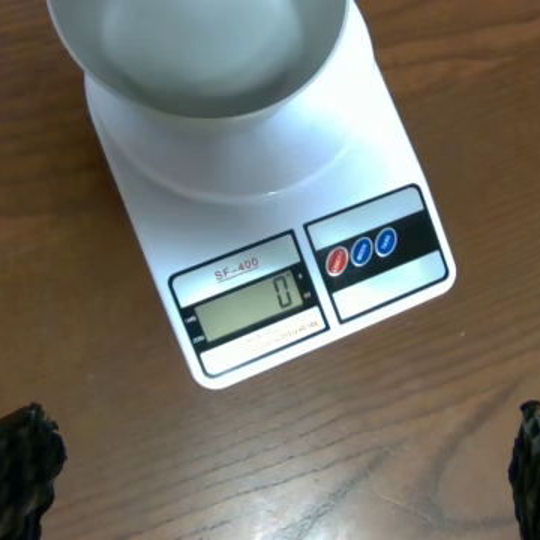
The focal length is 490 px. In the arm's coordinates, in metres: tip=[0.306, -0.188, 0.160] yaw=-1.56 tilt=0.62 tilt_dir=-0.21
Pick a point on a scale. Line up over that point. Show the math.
Scale: at (294, 246)
Where the gripper would land: (241, 382)
Error right in the picture ≈ 0.025 m
Error up in the picture ≈ 0.070 m
Picture right, in the arm's axes = (cos(yaw), sin(yaw)) = (cos(-1.56), sin(-1.56)) = (0.011, -1.000)
Picture up, in the arm's axes = (-sin(yaw), cos(yaw)) = (1.000, 0.011)
Move = error right × picture right + error up × picture up = 0.025 × (0.011, -1.000) + 0.070 × (1.000, 0.011) = (0.070, -0.024) m
New position = tip + move = (0.306, -0.188) + (0.070, -0.024) = (0.376, -0.212) m
Distance to move = √(0.070² + (-0.024)²) = 0.074 m
Lined up before the move (within 0.02 m)? 0.074 ≥ 0.02, so no
